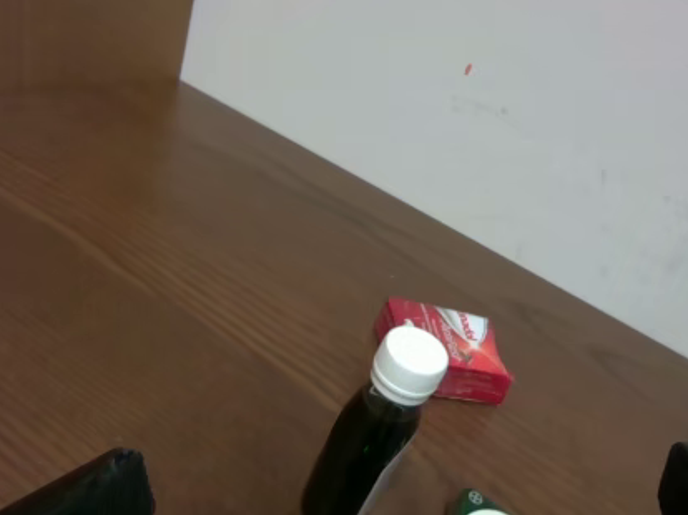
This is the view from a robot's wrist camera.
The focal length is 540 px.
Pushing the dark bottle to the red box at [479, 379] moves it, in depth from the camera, farther
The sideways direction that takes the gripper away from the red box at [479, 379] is left.
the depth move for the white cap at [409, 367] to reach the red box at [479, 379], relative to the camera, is farther
